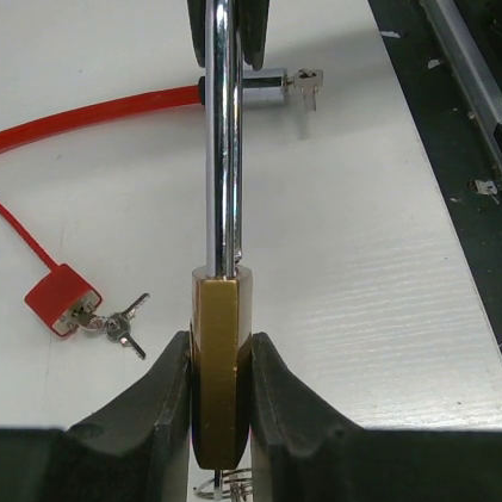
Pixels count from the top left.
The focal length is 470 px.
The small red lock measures 0.033 m across.
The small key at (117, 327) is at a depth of 0.266 m.
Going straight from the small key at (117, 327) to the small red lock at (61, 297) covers 0.037 m.
